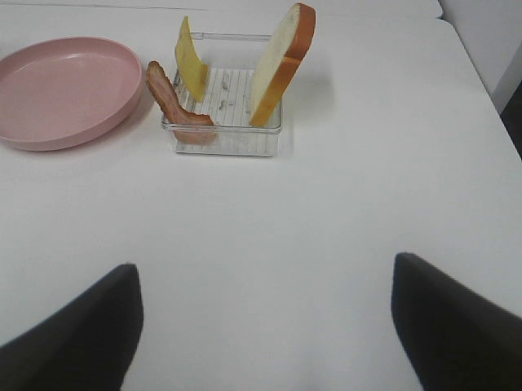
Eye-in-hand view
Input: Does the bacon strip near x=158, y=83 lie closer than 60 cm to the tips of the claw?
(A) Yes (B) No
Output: A
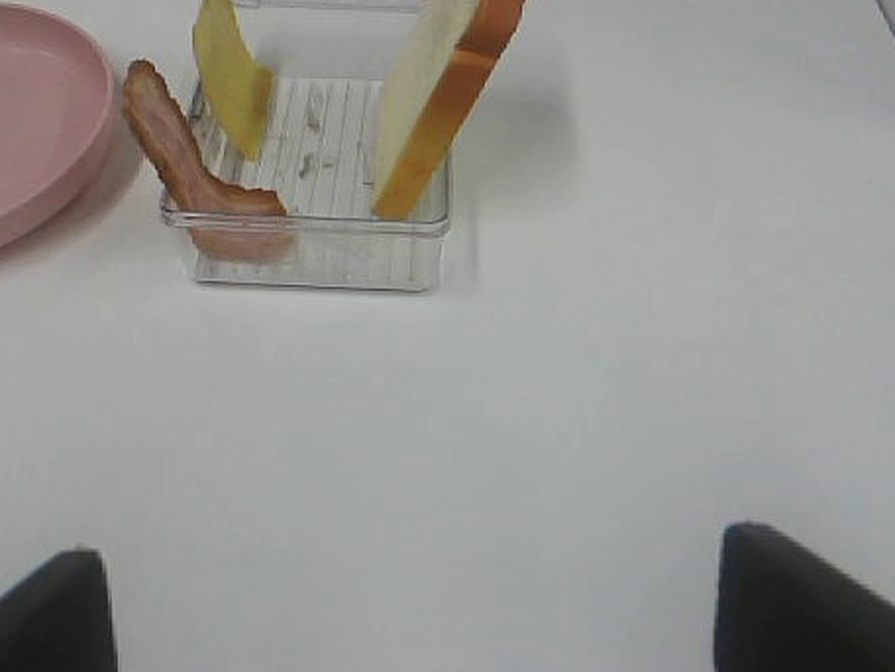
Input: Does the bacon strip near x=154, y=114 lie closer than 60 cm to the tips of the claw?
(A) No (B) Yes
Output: B
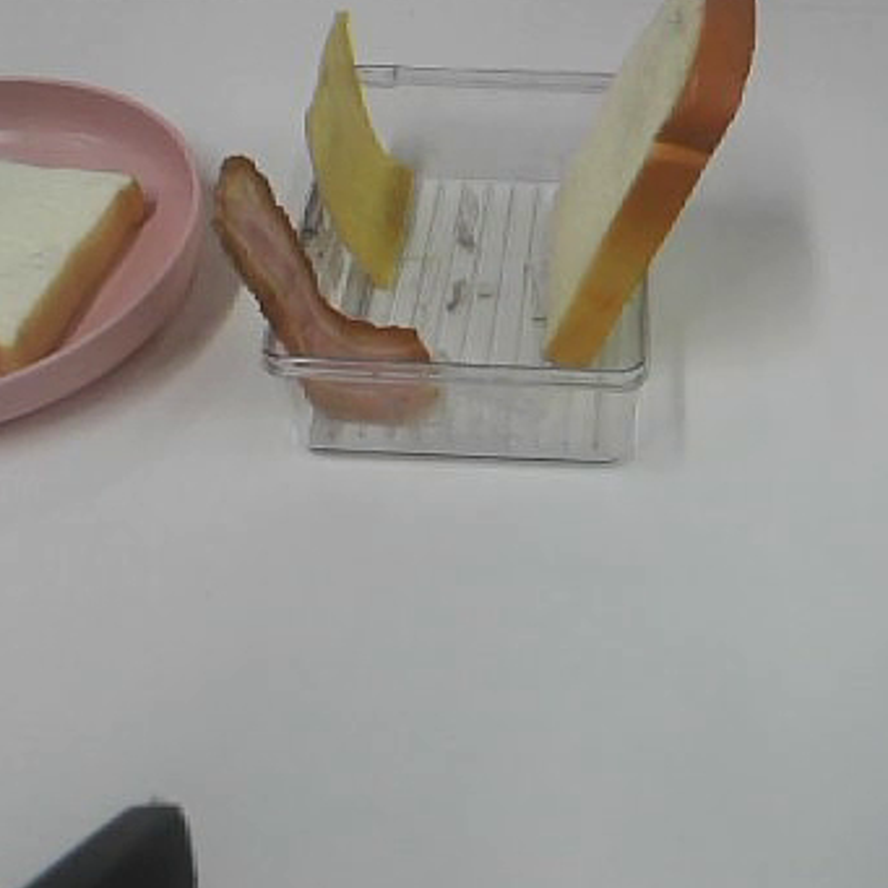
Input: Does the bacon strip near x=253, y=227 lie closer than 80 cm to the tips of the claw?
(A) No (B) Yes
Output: B
